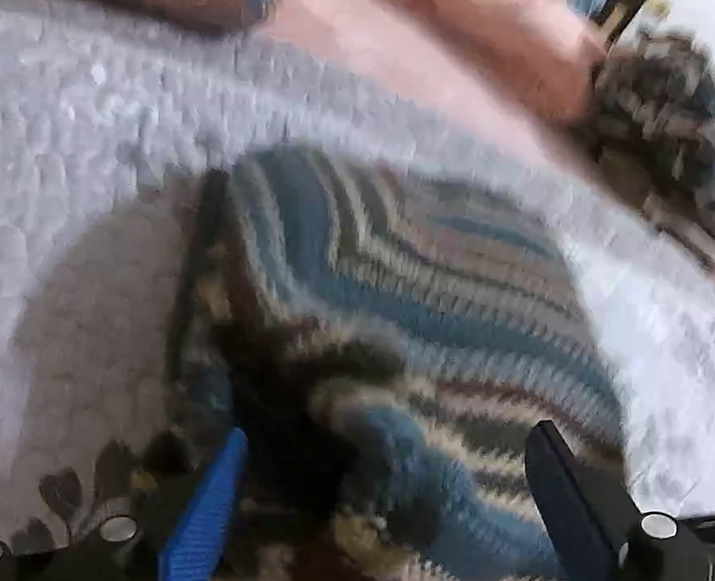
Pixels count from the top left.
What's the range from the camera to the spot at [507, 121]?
706 mm
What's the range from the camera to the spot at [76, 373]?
188 mm
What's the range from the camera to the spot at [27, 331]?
186 mm
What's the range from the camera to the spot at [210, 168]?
310 mm
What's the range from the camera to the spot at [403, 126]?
491 mm
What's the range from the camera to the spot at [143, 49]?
354 mm
